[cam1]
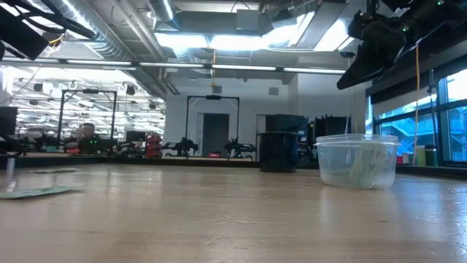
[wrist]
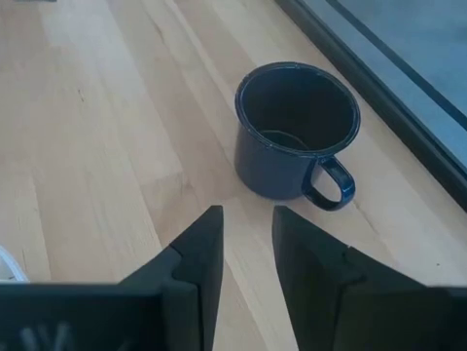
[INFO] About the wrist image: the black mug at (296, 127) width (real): 3.6in
